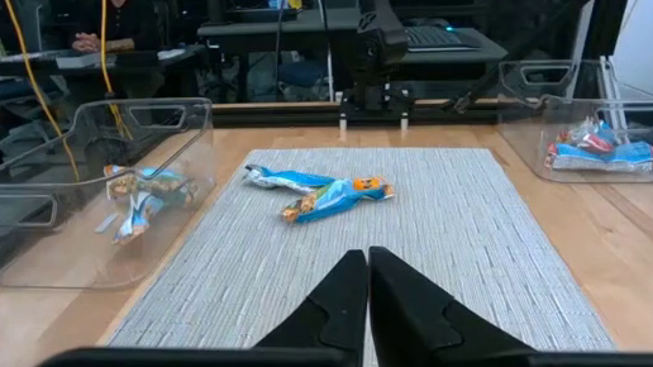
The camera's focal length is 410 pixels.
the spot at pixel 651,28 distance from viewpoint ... 190.0 centimeters.
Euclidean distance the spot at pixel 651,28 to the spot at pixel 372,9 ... 194.9 centimeters.
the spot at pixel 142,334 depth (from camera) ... 29.9 centimeters.
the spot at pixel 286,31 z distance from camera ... 105.4 centimeters.
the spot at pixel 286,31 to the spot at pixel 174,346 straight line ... 91.7 centimeters.
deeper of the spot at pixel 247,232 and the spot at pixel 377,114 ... The spot at pixel 377,114.
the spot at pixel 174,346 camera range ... 28.8 centimeters.
